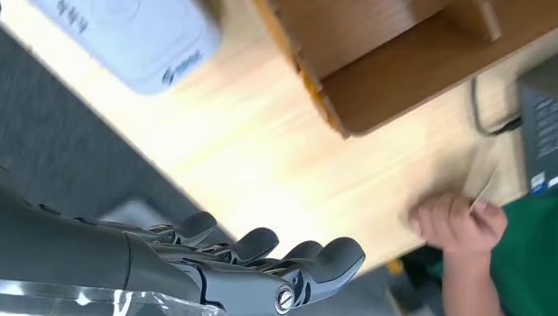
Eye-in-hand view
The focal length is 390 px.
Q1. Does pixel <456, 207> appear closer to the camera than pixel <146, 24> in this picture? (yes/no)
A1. No

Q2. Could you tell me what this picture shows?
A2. A dark robotic hand reaches in beside a light wooden table holding a brown open box and a pale rounded object, while a person in green rests a hand at the table's edge near a dark device.

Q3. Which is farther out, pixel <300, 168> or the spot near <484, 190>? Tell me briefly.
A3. I think the spot near <484, 190>.

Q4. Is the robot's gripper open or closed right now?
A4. It looks open, with its dark fingers stretched out and nothing held in them.

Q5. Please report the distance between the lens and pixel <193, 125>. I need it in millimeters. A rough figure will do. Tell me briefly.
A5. Around 371 millimeters.

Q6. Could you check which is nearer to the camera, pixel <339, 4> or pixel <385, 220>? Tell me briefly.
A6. Pixel <339, 4> sits closer.

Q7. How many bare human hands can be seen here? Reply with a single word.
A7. One

